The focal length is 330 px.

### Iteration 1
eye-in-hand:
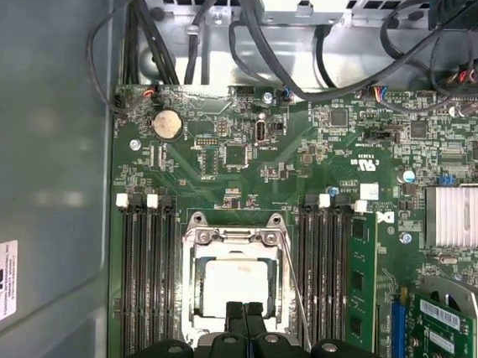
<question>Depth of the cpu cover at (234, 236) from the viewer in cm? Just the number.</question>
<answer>23.0</answer>
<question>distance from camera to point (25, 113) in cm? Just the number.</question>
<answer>13.1</answer>
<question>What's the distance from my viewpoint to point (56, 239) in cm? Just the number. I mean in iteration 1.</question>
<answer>16.4</answer>
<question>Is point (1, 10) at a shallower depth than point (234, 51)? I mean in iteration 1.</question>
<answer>Yes.</answer>

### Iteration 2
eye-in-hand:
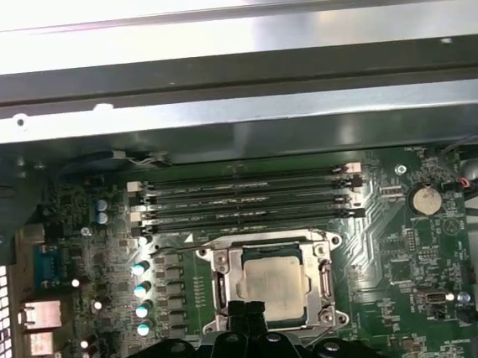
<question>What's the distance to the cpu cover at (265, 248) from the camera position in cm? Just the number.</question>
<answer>23.2</answer>
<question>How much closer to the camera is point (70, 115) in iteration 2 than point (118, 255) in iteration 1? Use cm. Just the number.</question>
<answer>14.3</answer>

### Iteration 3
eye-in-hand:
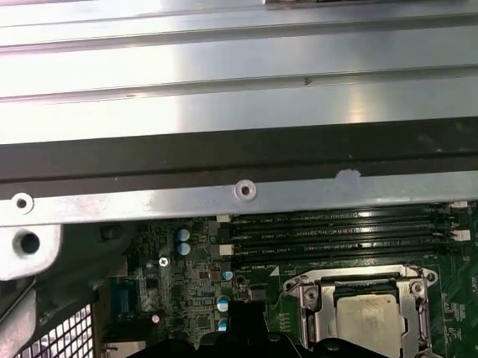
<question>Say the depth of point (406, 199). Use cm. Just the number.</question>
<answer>7.5</answer>
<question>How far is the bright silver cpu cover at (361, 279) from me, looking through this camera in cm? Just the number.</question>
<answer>21.8</answer>
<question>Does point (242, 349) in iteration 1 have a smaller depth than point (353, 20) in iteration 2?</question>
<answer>Yes.</answer>
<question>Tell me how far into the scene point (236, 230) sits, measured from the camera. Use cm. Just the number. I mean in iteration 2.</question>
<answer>23.5</answer>
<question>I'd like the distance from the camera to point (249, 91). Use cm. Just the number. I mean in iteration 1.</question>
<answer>23.8</answer>
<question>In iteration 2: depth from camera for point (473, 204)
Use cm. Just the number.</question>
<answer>25.9</answer>
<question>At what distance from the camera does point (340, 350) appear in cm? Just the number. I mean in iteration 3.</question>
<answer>10.6</answer>
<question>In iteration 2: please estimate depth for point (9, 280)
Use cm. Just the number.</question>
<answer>19.4</answer>
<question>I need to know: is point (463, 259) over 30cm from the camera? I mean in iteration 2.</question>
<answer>No.</answer>
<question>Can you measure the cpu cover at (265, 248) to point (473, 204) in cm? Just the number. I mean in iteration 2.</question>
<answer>16.5</answer>
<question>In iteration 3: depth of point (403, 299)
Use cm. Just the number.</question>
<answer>21.4</answer>
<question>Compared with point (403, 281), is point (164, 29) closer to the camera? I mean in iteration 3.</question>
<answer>No.</answer>
